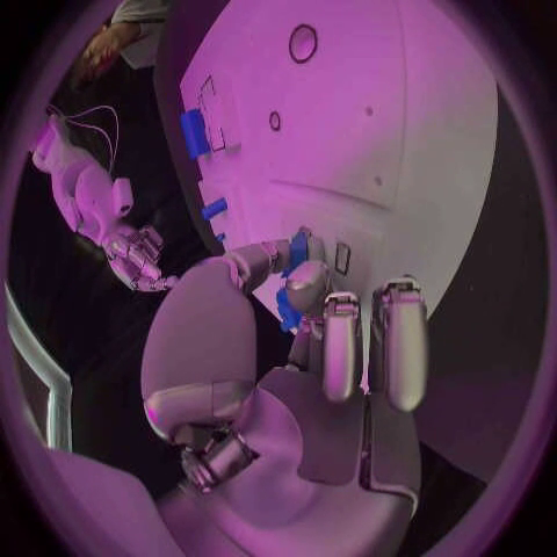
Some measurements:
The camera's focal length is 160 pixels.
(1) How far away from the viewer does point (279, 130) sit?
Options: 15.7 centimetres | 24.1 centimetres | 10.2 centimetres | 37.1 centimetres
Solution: 10.2 centimetres
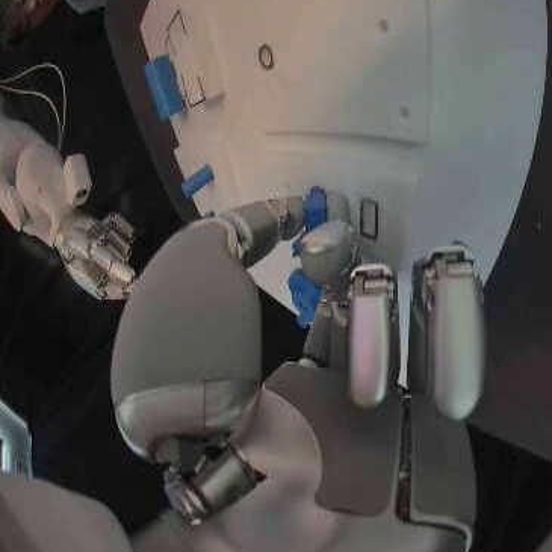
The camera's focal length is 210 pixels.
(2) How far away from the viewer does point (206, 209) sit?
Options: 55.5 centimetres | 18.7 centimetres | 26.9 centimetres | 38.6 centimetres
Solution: 26.9 centimetres
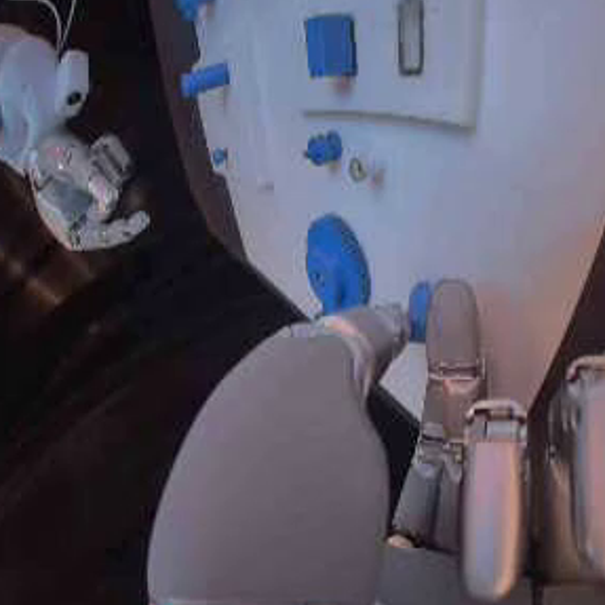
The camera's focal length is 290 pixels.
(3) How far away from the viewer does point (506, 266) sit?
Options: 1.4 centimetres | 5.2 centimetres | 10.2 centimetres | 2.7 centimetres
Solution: 10.2 centimetres
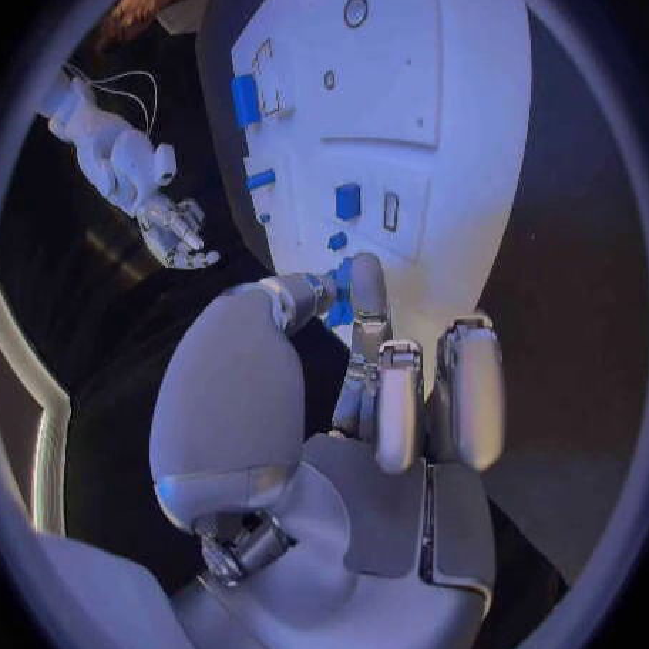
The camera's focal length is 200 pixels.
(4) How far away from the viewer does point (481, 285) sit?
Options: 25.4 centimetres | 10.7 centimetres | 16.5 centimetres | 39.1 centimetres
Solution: 10.7 centimetres
